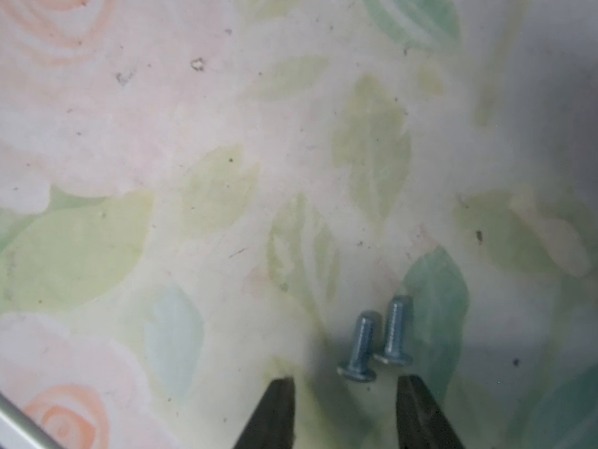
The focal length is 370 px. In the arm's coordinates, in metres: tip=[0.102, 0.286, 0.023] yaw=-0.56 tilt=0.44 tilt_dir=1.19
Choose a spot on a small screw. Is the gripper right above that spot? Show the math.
Small screw: at (390, 356)
Spot straight below the gripper: (339, 362)
Gap right in the picture ≈ 0.015 m
Gap up in the picture ≈ 0.003 m
Picture right, in the arm's axes = (cos(yaw), sin(yaw)) = (cos(-0.56), sin(-0.56)) = (0.847, -0.531)
Picture up, in the arm's axes = (-sin(yaw), cos(yaw)) = (0.531, 0.847)
Move = gap right × picture right + gap up × picture up = 0.015 × (0.847, -0.531) + 0.003 × (0.531, 0.847) = (0.014, -0.005) m
New position = tip + move = (0.102, 0.286) + (0.014, -0.005) = (0.116, 0.281) m
Distance to move = √(0.014² + (-0.005)²) = 0.015 m
Lined up (within 0.02 m)? 0.015 < 0.02, so yes
